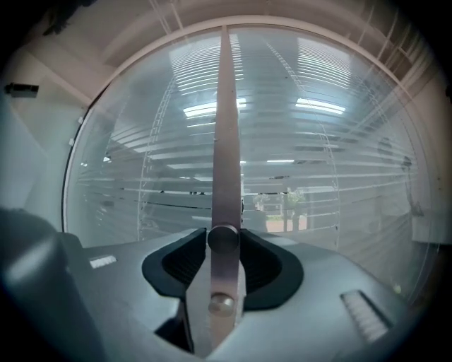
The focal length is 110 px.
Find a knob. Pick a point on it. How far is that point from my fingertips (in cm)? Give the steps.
Where the fingertips would meet: at (219, 229), depth: about 10.7 cm
Knob: at (222, 240), depth: about 9.9 cm
Forward = object depth - fingertip depth = 9.9 - 10.7 = -0.8 cm
Right of the fingertips: about 0.3 cm
Down from the fingertips: about 0.9 cm
Distance = sqrt(forward^2 + right^2 + down^2) = sqrt((-0.8)^2 + 0.3^2 + 0.9^2) = 1.2 cm
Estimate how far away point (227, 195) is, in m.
0.117
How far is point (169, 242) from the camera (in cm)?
7.3
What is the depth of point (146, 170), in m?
0.197
